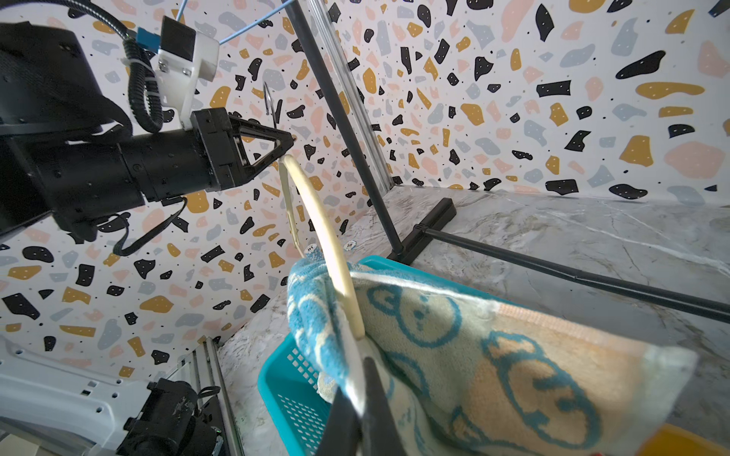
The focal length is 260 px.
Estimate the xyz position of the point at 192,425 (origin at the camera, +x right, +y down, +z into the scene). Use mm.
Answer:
(-258, 285, 393)

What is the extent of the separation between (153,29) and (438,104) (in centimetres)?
66.5

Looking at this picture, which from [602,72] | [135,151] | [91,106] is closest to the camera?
[91,106]

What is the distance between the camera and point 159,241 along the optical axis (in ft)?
1.990

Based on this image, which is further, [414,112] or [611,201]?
[414,112]

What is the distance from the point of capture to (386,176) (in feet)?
3.077

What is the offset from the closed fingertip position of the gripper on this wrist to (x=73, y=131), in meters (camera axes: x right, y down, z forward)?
(-0.214, -0.117, 0.095)

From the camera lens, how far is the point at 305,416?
14.02 inches

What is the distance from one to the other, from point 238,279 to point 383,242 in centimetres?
41.9

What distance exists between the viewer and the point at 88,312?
551 mm

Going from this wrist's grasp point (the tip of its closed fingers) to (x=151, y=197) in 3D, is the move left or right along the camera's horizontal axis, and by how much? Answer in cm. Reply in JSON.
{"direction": "left", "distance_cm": 18.3}

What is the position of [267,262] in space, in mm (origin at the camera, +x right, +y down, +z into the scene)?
(-275, 101, 763)

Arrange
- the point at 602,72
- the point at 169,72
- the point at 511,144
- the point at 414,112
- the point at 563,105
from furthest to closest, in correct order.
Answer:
1. the point at 414,112
2. the point at 511,144
3. the point at 563,105
4. the point at 602,72
5. the point at 169,72

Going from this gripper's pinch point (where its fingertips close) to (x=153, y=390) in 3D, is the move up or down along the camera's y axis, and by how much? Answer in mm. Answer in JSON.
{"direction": "down", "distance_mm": 172}

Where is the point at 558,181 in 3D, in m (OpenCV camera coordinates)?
(0.427, -0.090, 0.548)

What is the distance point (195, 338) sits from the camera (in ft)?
2.225

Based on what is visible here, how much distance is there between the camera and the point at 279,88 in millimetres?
713

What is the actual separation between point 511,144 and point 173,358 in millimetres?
958

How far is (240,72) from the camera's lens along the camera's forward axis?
65.6cm

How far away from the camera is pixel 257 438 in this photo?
418 millimetres

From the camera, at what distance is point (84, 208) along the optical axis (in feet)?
0.667

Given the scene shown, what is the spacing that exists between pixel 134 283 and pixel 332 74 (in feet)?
2.415

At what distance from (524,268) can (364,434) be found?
0.476 m

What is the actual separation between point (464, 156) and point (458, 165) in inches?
1.40

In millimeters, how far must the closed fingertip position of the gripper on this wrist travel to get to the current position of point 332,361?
20

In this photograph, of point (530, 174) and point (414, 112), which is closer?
point (530, 174)

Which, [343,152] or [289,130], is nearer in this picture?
[289,130]
